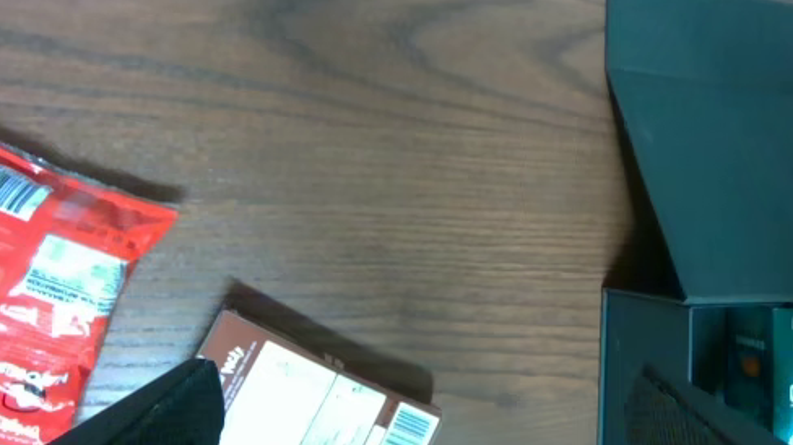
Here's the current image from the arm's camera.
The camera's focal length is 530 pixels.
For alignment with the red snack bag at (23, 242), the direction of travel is left.
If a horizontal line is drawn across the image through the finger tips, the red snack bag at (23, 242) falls above it.
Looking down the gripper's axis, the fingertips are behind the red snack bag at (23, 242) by 5.8 in.
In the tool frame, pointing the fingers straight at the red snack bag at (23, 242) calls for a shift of 7.6 in left and 2.2 in down.
